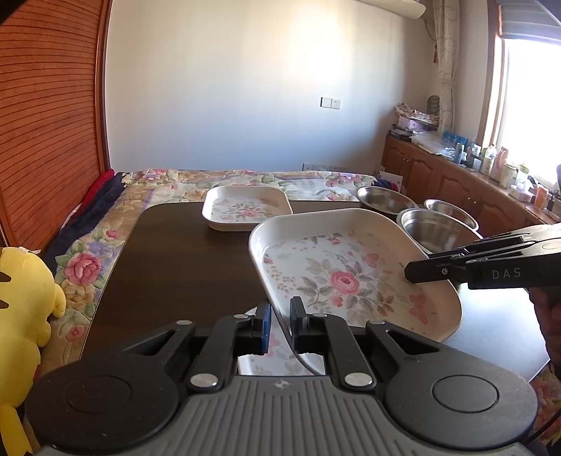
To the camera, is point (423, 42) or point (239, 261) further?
point (423, 42)

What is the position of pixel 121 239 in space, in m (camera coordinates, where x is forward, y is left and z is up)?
(0.739, 0.524, 0.017)

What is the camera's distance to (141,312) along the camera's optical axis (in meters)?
0.249

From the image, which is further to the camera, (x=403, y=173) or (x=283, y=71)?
(x=403, y=173)

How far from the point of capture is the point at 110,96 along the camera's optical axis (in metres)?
1.519

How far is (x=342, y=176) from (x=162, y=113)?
57.73 inches

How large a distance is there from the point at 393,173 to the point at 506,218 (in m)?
1.216

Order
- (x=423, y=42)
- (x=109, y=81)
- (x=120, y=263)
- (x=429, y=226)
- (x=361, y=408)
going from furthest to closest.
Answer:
(x=423, y=42), (x=109, y=81), (x=429, y=226), (x=120, y=263), (x=361, y=408)

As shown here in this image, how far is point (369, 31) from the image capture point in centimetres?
156.3

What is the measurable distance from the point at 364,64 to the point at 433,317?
2282mm

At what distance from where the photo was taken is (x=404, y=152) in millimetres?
1901

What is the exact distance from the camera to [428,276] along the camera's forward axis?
0.609 ft

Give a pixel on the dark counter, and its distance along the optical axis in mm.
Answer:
[182, 267], 320 mm

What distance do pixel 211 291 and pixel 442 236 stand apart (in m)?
0.375

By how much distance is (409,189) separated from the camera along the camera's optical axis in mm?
1902

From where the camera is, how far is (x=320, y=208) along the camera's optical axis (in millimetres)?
497

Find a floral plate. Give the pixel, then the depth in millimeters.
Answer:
(345, 276), 199 millimeters

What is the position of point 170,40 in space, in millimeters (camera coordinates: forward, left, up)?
(1398, 852, 1552)

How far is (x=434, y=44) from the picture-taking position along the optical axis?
1.598m
